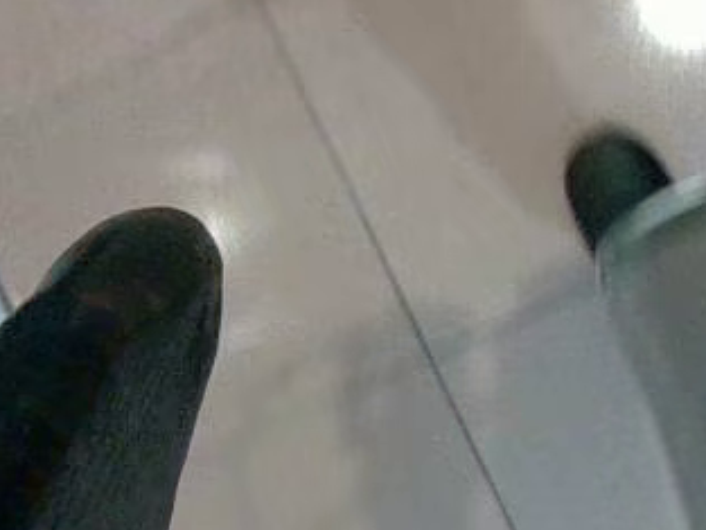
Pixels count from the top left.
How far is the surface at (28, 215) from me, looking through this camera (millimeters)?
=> 695 mm.
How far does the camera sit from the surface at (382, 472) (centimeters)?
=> 66.9 cm.
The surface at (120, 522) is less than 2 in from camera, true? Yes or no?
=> No.
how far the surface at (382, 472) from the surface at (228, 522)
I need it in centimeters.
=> 12.8 cm.
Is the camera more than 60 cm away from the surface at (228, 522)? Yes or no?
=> Yes.
